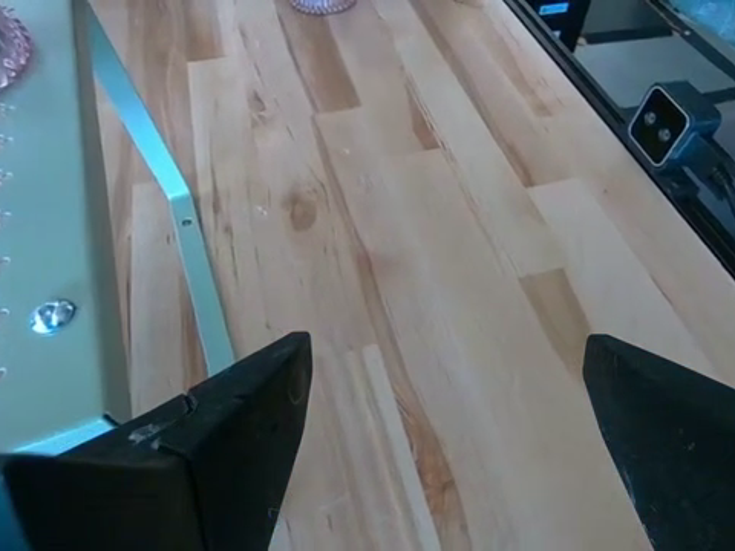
distance from camera to the surface at [449, 244] (millimetres) ... 321
can see the green perforated board ... Yes
